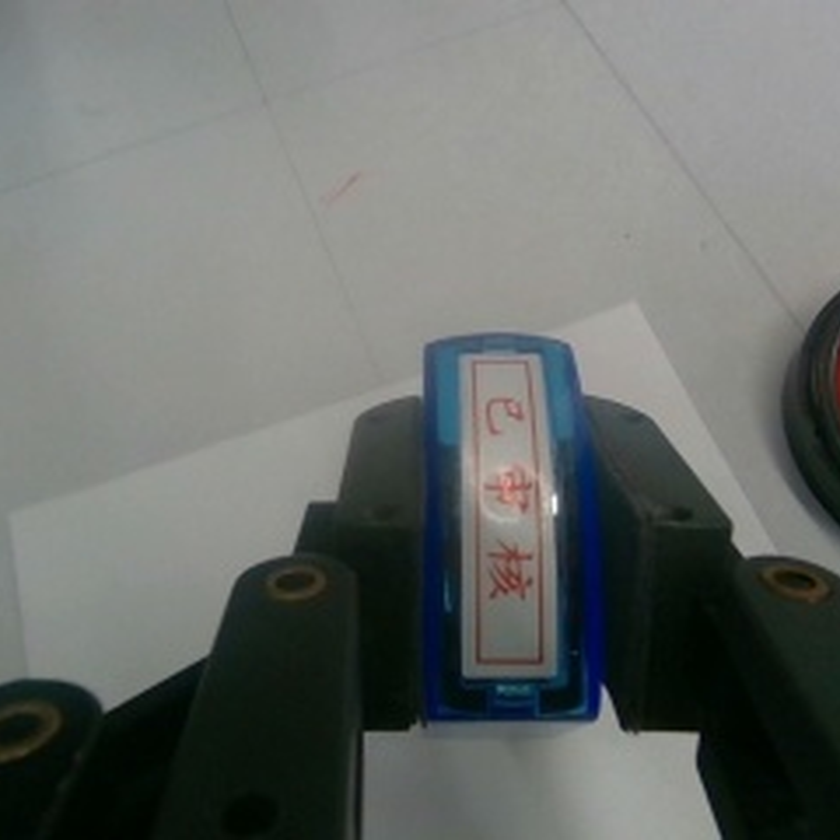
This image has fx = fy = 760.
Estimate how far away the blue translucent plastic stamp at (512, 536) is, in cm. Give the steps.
Actual size ≈ 4.7 cm
Endpoints: (512, 337), (512, 719)
Size in the image = 719 - 337 = 382 px
Depth = focal length · actual size / size in the image = 760 · 4.7 / 382 = 9.4 cm
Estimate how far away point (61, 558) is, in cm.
16.1
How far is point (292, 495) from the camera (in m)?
0.16
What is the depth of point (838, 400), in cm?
14.9
